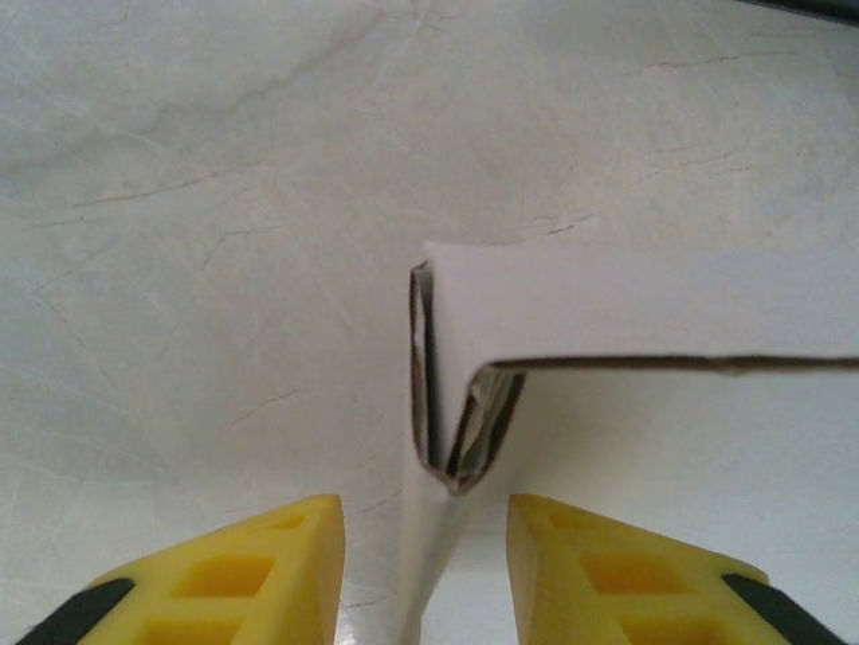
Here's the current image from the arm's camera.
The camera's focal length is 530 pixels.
sideways offset the paper box at pixel (669, 393) vs gripper
Options: right 3.0 inches | left 3.0 inches
Answer: right 3.0 inches
Teleop check — nudging the hand 6 inches forward, would it still be short of the paper box at pixel (669, 393)?
Options: Yes | No
Answer: No
